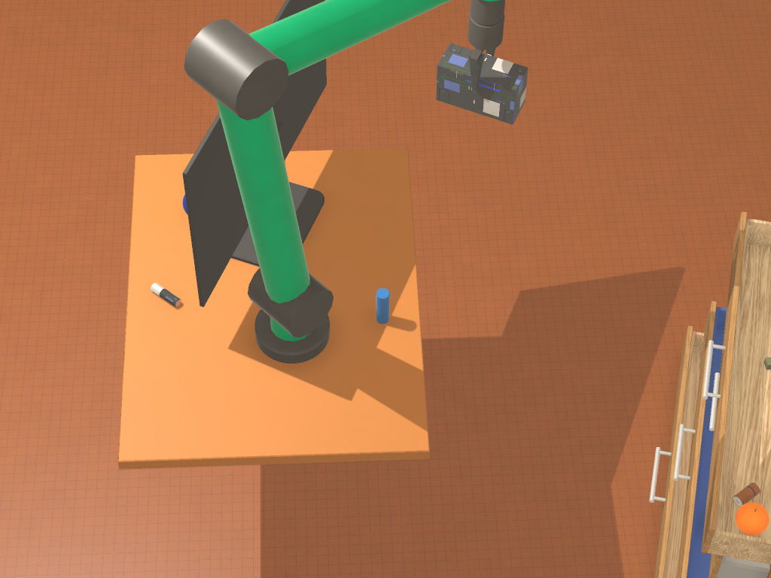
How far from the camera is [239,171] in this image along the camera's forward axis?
2760mm

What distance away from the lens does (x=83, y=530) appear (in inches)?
149.97

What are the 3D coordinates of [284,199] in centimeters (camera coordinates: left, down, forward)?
(16.9, -15.1, 283.9)

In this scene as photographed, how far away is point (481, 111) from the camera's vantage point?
3.209 metres

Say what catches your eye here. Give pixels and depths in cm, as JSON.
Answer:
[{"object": "box", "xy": [492, 86], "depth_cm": 314.0}]

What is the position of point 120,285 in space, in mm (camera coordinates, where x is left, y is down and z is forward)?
(664, -8, 4224)

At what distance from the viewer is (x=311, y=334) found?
10.507 feet

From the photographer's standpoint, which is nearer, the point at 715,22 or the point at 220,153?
the point at 220,153

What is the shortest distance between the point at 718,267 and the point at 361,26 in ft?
6.066

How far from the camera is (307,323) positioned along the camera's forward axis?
313.0cm

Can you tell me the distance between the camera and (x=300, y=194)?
135.53 inches

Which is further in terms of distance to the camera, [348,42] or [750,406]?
[750,406]

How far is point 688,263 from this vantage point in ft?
14.058

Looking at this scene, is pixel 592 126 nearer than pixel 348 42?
No

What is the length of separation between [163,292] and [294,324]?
327 millimetres

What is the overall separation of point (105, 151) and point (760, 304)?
1.815 metres

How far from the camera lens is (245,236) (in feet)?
11.073

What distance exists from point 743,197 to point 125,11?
71.21 inches
